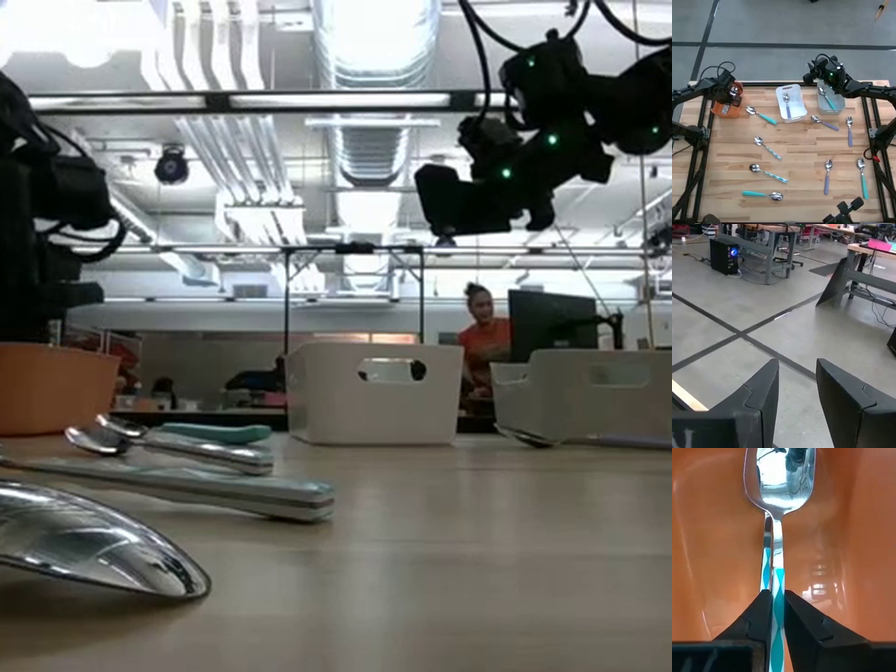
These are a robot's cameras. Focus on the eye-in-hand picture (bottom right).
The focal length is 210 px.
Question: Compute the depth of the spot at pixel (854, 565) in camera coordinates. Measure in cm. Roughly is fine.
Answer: 15

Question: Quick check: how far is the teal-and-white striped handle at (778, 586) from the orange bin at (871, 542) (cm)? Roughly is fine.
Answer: 6

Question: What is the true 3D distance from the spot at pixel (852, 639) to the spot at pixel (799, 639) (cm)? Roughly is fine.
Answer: 2

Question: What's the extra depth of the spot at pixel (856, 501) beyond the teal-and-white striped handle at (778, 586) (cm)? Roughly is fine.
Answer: 3

